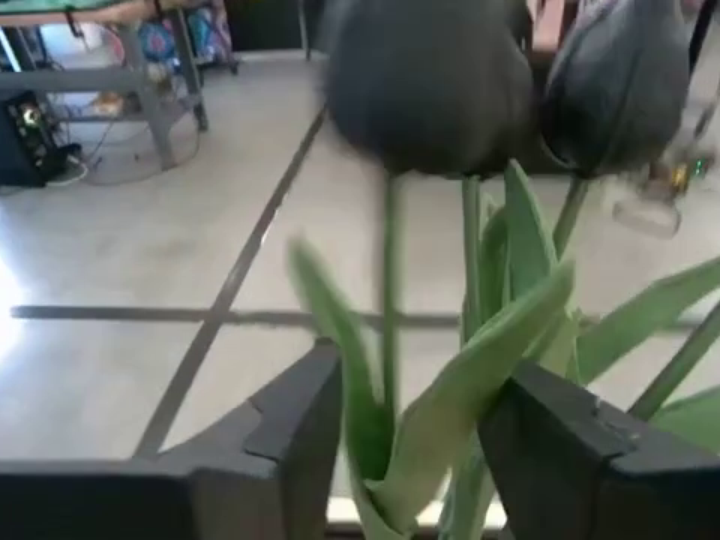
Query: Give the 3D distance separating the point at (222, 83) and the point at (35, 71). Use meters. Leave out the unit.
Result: 1.77
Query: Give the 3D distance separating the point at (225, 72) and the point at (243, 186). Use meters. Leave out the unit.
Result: 2.40
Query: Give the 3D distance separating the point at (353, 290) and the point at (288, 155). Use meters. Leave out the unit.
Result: 1.35
